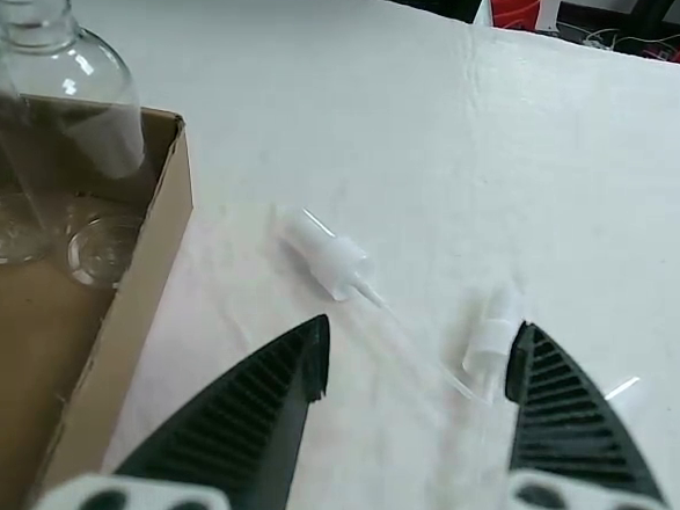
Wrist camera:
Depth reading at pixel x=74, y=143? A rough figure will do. 16 cm
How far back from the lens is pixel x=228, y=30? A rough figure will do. 33 cm
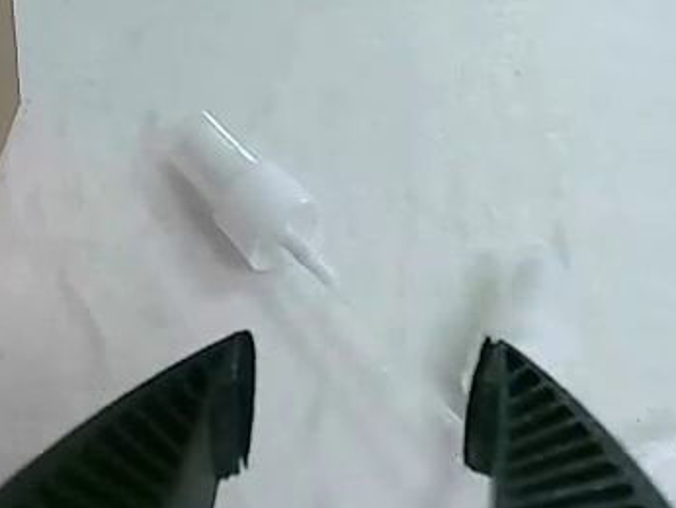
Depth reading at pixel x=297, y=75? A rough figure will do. 26 cm
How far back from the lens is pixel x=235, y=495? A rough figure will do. 20 cm
